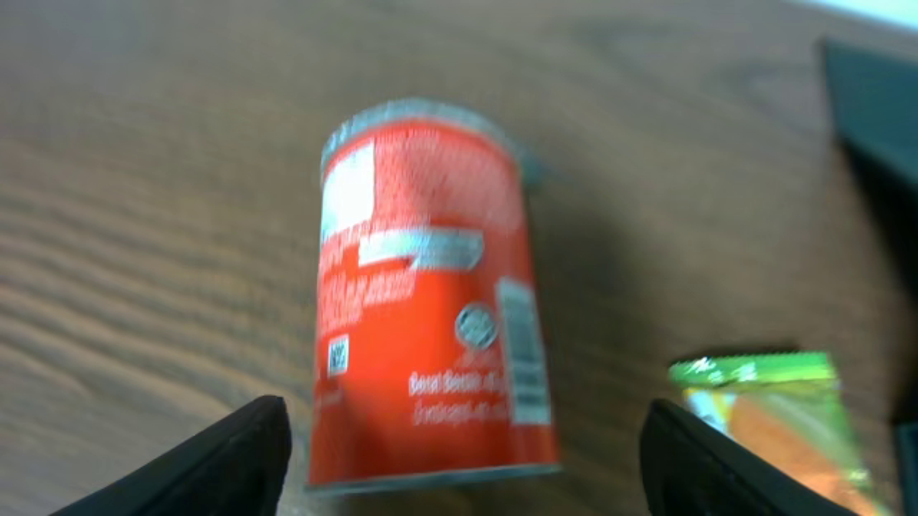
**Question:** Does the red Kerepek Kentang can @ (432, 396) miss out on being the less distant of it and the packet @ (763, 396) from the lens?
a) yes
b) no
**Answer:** b) no

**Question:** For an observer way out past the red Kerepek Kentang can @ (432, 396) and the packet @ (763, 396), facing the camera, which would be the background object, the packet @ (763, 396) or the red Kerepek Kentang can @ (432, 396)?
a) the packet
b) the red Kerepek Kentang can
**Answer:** b) the red Kerepek Kentang can

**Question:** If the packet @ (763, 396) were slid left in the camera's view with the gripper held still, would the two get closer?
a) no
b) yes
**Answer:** b) yes

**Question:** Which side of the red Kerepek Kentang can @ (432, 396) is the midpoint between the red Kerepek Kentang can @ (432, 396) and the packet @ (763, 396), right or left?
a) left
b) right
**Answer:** b) right

